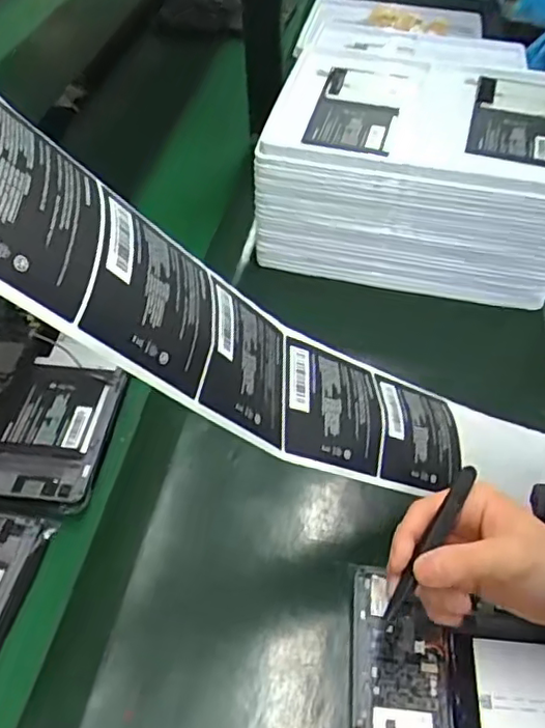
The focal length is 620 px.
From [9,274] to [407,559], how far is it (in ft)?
0.903

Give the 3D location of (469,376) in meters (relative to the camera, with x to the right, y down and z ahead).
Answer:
(0.209, 0.013, 0.652)

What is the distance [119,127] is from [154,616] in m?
1.005

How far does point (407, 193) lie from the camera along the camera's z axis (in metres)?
0.604

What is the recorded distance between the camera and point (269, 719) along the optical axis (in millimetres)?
439

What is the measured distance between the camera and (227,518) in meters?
0.534

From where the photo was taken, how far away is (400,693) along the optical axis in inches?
16.80

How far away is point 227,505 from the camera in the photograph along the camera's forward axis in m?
0.535

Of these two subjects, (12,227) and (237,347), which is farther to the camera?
(237,347)

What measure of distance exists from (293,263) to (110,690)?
0.451 m

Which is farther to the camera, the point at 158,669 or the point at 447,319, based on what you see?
the point at 447,319

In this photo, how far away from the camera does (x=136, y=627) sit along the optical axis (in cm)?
49.2

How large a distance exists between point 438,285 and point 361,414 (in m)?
0.323

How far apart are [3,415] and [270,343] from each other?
1.035 feet

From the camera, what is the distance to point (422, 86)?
70.1cm

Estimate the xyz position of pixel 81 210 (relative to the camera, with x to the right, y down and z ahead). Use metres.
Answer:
(-0.079, -0.064, 0.255)

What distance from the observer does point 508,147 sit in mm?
617

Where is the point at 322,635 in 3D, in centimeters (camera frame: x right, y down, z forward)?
(3.8, 20.2, 47.3)

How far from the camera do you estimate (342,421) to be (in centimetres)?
40.4

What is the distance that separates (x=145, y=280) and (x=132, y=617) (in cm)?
32.3

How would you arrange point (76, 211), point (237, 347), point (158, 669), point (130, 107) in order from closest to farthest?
point (76, 211), point (237, 347), point (158, 669), point (130, 107)

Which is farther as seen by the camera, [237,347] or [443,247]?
[443,247]

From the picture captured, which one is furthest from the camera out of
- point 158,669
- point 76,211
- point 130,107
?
point 130,107
